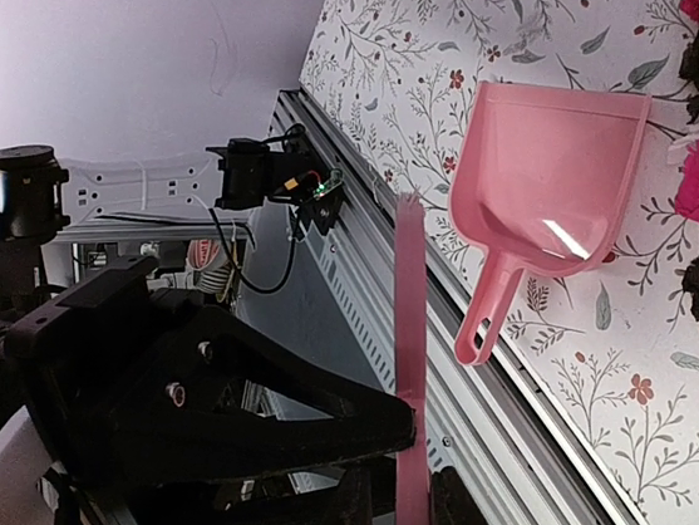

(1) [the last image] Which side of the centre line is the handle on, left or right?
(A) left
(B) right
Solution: B
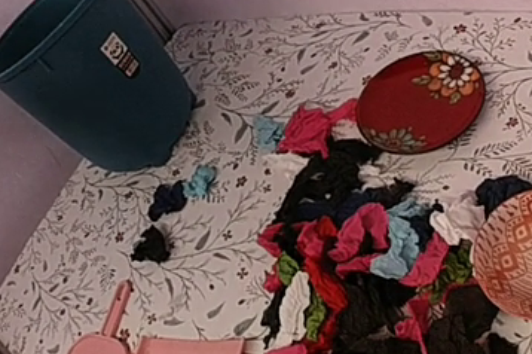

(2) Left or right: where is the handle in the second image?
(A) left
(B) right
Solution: A
